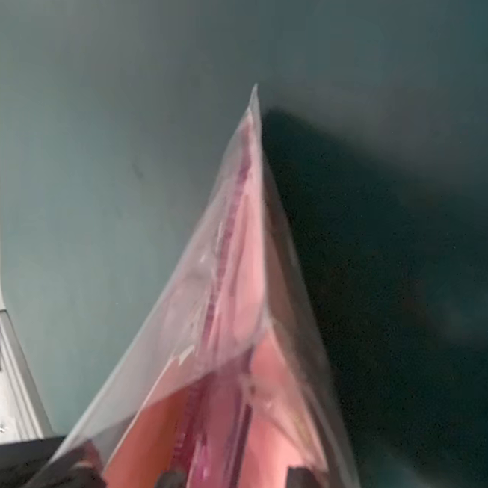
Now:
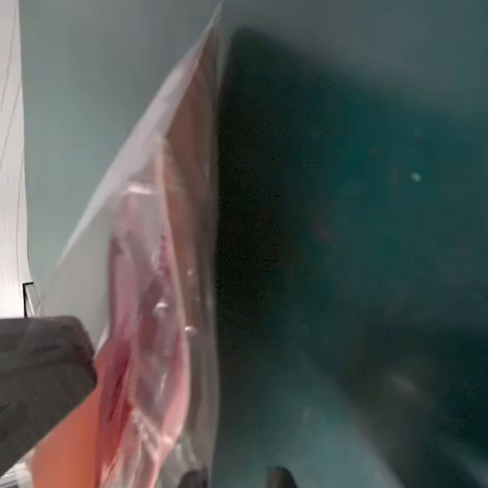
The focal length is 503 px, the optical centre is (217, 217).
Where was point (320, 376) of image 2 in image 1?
[408, 469]
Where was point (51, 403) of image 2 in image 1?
moved
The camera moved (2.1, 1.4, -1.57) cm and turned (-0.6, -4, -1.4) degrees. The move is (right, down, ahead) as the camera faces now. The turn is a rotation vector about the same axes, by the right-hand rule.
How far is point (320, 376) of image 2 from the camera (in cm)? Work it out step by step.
Same point in image 1: (408, 469)
Lens distortion: small, but non-square pixels can throw off triangulation
Depth by eye ≈ 11.6 cm
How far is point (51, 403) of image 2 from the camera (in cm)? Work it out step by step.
Same point in image 1: it moved, so can't triangulate
Depth by eye ≈ 11.9 cm
